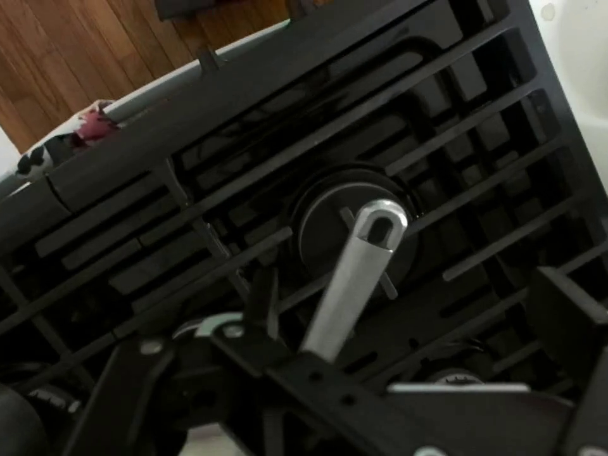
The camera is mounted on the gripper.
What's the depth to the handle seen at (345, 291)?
Approx. 26.9 cm
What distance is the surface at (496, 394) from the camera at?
Approx. 9.4 cm
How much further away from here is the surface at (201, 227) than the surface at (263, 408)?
Approx. 27.1 cm
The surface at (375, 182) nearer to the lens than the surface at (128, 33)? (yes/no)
Yes
